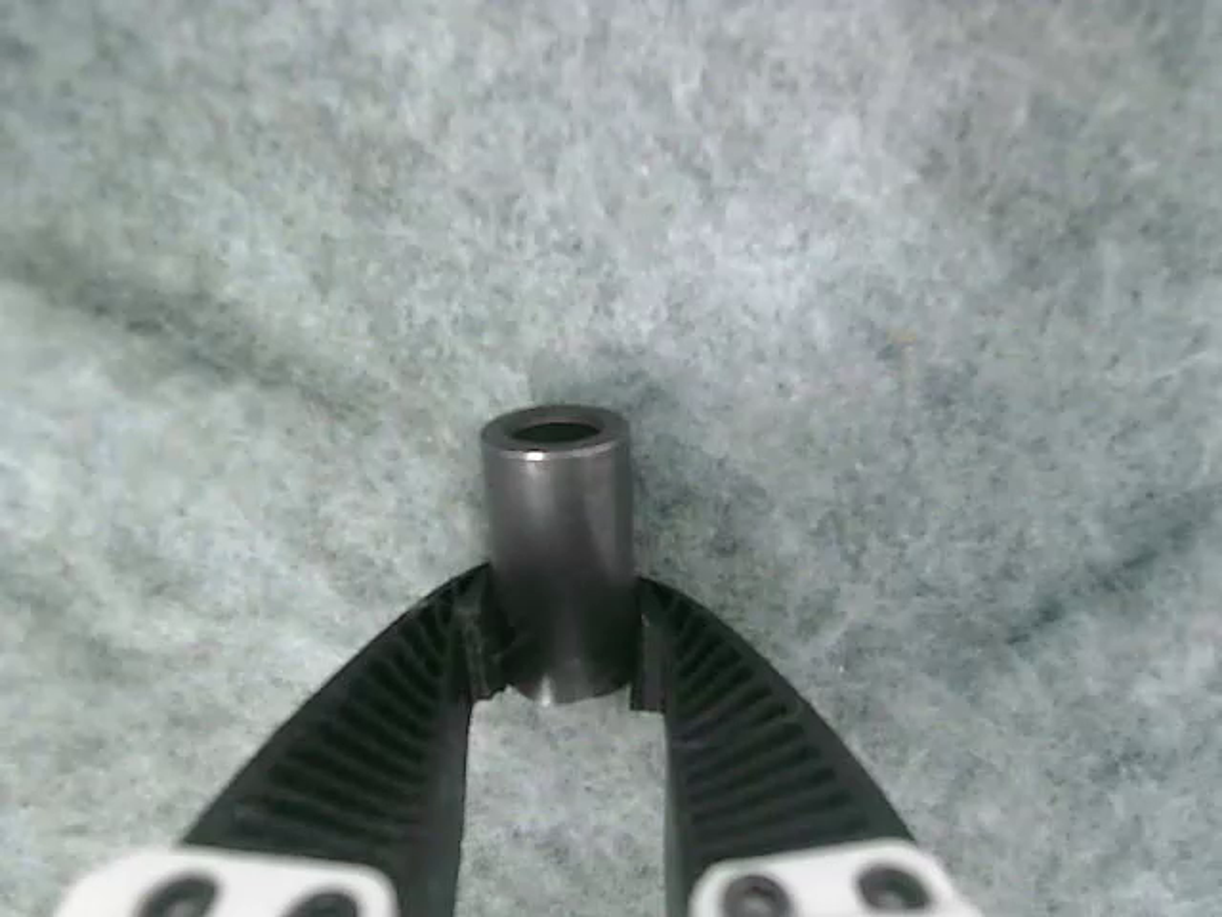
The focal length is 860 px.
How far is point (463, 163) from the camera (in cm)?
10.7
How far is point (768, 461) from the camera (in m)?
0.120
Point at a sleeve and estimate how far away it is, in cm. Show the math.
Position in the image: (556, 518)
Endpoints: (553, 406), (572, 701)
Apparent size = √((572 - 553)² + (701 - 406)²) = 296 px
Real size ≈ 3.8 cm
Depth = focal length · real size / apparent size = 860 · 3.8 / 296 = 11.0 cm
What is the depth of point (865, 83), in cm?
10.8
